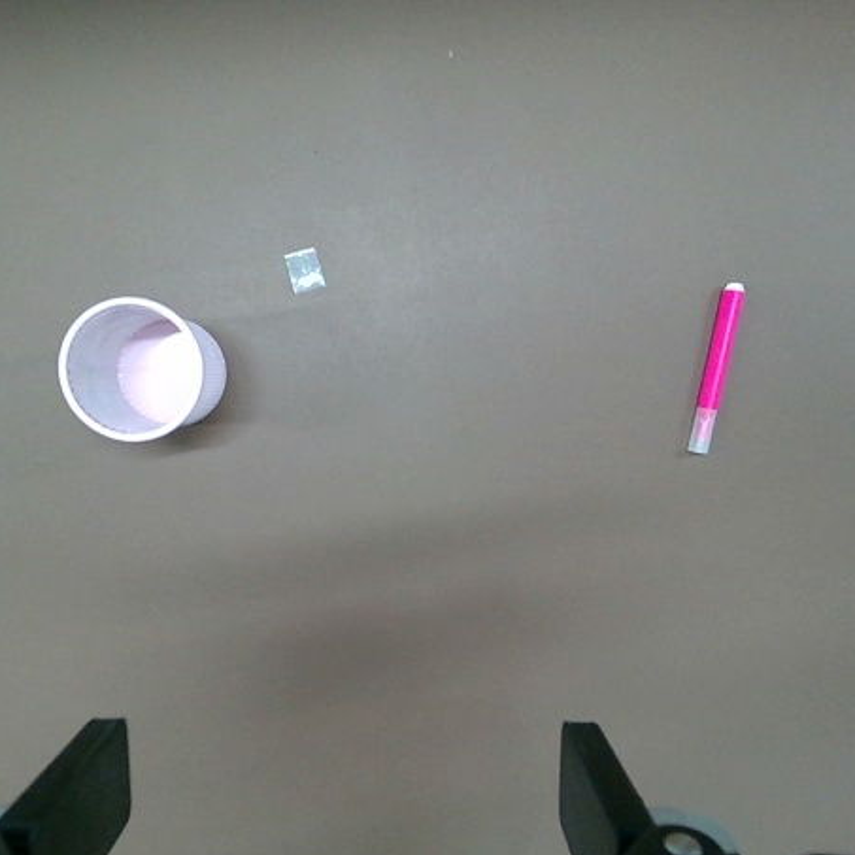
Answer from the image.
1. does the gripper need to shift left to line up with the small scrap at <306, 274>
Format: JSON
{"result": true}
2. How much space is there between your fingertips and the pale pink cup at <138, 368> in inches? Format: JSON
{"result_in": 16.5}
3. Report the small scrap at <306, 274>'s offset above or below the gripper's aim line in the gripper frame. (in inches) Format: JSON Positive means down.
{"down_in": -6.5}
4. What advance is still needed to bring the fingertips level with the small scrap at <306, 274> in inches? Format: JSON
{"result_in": 15.3}
